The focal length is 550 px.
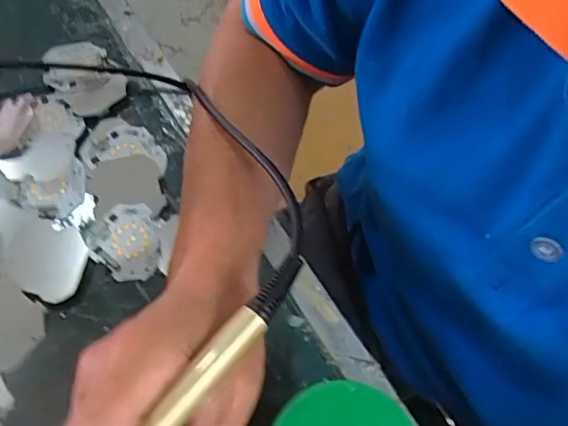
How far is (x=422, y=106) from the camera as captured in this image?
27.2 cm

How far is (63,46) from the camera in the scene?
412 mm

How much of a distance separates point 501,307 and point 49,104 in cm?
31.7

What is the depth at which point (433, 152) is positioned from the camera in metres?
0.277

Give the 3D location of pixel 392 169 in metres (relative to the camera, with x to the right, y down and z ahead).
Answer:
(0.058, -0.023, 0.303)

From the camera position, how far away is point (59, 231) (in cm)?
34.0

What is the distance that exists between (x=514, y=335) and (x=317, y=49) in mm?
189

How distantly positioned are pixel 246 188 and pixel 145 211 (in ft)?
0.300

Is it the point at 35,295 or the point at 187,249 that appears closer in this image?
the point at 187,249

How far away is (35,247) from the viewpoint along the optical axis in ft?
1.098

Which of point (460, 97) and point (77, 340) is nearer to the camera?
point (460, 97)

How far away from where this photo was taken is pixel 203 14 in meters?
1.431

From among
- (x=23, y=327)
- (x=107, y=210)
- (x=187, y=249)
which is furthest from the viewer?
(x=107, y=210)

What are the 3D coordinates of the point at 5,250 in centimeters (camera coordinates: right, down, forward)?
(-17.1, 2.3, 33.2)

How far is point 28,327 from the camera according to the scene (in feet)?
1.036

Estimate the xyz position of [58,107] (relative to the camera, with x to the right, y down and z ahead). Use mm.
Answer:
(-159, -75, 383)

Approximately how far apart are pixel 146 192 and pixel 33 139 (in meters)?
0.084

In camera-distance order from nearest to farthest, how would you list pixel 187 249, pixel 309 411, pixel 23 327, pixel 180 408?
1. pixel 180 408
2. pixel 309 411
3. pixel 187 249
4. pixel 23 327

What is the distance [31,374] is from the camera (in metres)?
0.306

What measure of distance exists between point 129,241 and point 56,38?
0.609 feet

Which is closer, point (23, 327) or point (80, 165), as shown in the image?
point (23, 327)

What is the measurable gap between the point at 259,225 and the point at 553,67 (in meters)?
0.152

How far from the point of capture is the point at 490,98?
0.244 metres
